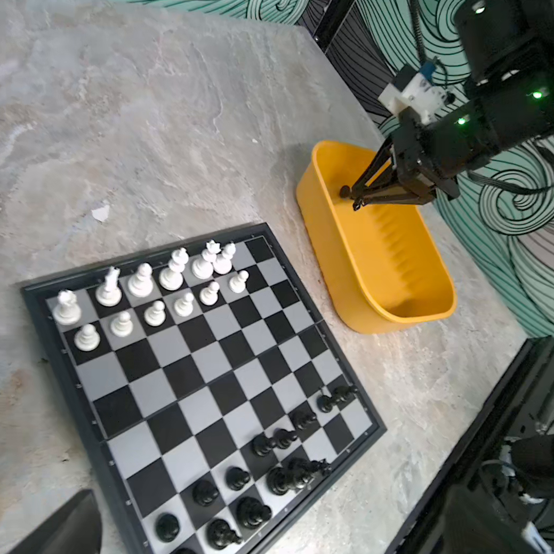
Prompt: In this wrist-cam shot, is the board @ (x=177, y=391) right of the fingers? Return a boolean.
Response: False

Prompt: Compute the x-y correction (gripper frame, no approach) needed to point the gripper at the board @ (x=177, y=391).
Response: Left 2.9 inches and down 4.2 inches

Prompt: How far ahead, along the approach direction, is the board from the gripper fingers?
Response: Approx. 6.6 inches

